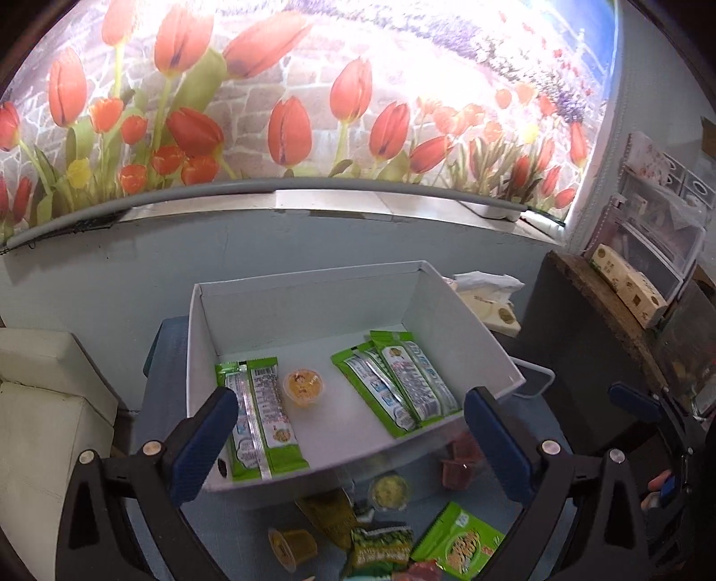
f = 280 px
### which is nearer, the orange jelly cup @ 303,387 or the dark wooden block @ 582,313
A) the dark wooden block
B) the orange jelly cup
B

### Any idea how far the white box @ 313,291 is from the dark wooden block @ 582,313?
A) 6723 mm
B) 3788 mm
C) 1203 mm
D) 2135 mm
C

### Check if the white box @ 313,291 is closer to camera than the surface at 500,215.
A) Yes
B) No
A

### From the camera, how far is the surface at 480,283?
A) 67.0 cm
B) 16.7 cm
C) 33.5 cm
C

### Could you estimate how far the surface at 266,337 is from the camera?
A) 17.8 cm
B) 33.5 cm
B

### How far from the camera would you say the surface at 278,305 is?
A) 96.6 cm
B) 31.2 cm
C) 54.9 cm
B

